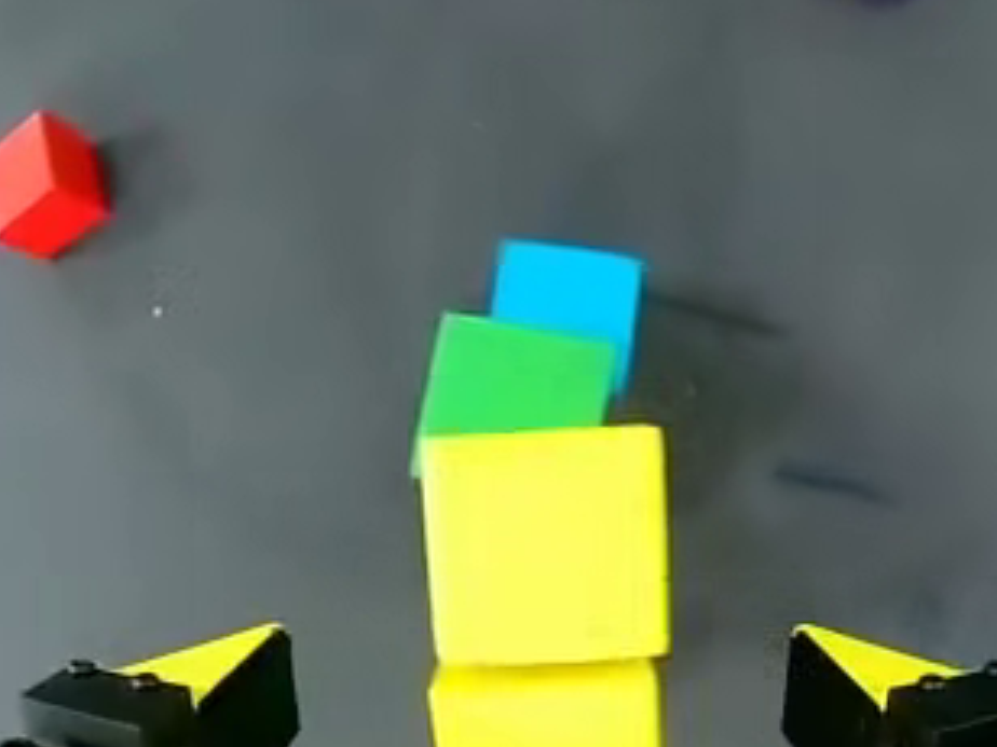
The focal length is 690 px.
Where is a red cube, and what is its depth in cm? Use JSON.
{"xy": [43, 179], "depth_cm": 14.4}
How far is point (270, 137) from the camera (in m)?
0.176
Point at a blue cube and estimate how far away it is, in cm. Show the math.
Location: (555, 289)
Endpoints: (495, 305), (636, 325)
Apparent size = √((636 − 495)² + (325 − 305)²) = 142 px
True size ≈ 3.0 cm
Depth = focal length × true size ÷ apparent size = 690 × 3.0 ÷ 142 = 14.6 cm
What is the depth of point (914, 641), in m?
0.171
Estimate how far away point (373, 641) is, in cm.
17.0
